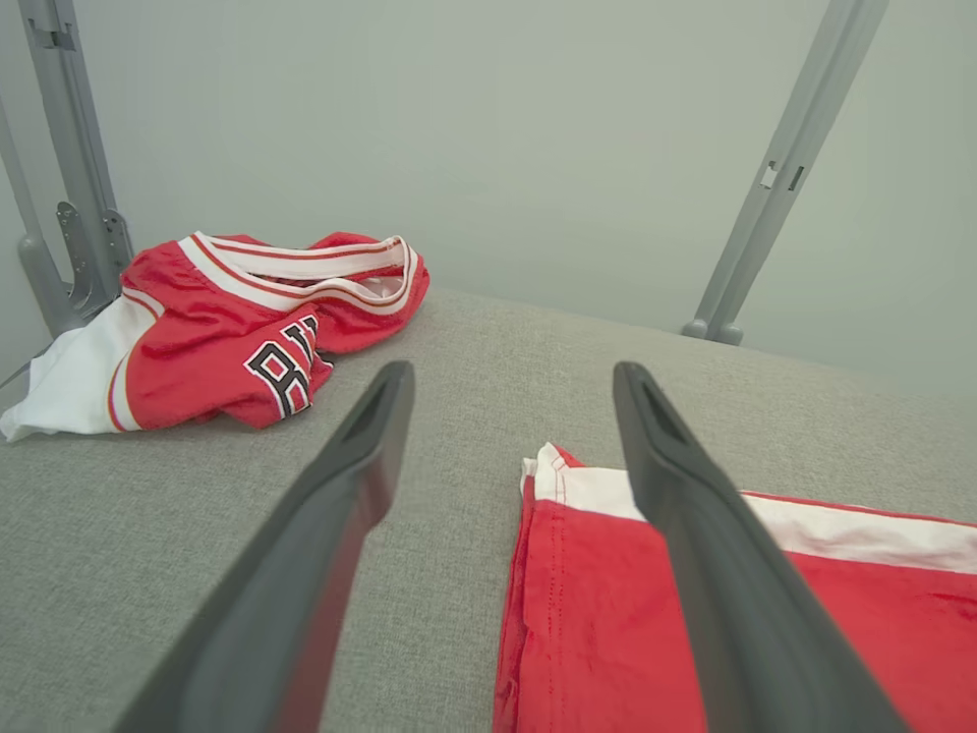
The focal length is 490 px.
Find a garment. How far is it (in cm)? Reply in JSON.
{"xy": [202, 347], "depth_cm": 28.4}
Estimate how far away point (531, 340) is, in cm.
41.6
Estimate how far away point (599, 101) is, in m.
0.619
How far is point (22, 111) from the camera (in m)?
0.585
